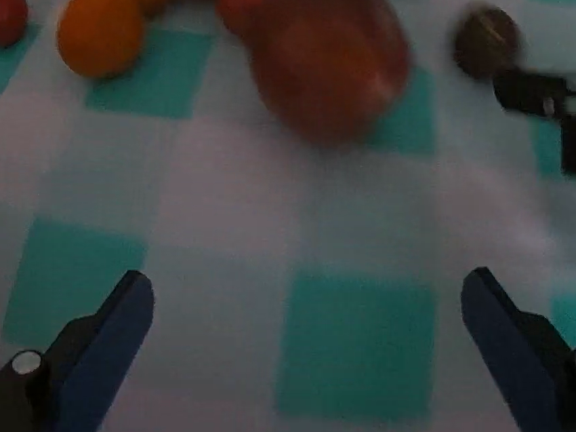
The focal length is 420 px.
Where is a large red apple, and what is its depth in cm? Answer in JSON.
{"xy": [331, 55], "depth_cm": 13.3}
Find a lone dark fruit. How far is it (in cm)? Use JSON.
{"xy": [485, 41], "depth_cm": 18.6}
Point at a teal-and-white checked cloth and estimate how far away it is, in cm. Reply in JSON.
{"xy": [242, 205], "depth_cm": 14.8}
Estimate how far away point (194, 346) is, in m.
0.12
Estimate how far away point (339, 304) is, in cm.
13.4
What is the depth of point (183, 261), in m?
0.14
